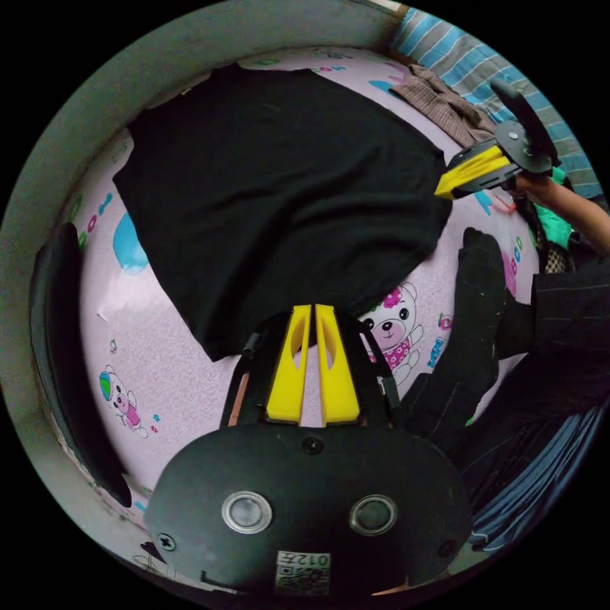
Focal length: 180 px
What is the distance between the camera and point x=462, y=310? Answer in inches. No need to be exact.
7 inches.
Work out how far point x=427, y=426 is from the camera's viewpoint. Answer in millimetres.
157 millimetres.
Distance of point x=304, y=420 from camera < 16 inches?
Yep.
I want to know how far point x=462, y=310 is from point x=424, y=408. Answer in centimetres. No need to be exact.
13 centimetres.
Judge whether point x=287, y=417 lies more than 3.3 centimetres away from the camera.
Yep.
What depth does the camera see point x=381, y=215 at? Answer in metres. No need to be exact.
0.19 metres.
